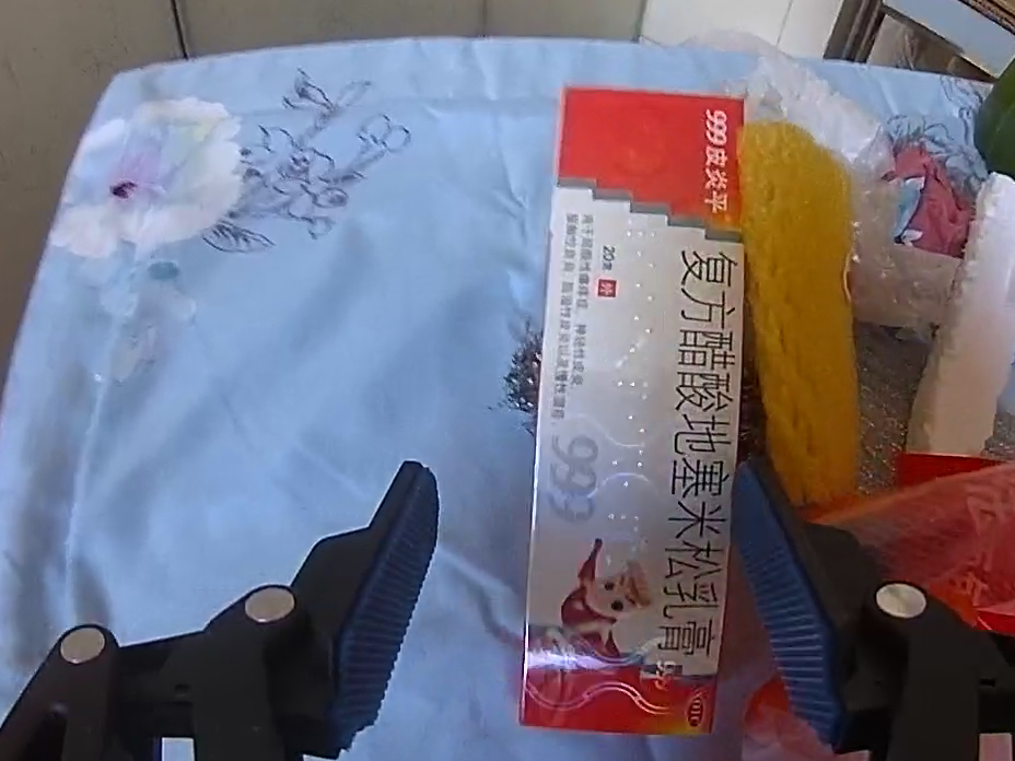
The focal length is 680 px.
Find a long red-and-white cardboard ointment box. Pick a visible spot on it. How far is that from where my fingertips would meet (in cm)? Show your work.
Where the fingertips would meet: pixel (588, 480), depth ≈ 13.1 cm
Long red-and-white cardboard ointment box: pixel (641, 412), depth ≈ 12.6 cm
Forward = object depth - fingertip depth = 12.6 - 13.1 = -0.5 cm
Right of the fingertips ≈ 1.0 cm
Down from the fingertips ≈ -1.4 cm
Distance = √(forward² + right² + down²) = √((-0.5)² + 1.0² + (-1.4)²) = 1.8 cm
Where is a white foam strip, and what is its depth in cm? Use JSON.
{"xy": [988, 316], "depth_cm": 17.8}
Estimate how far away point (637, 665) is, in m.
0.116
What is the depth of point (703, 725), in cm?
11.3
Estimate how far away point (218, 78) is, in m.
0.244
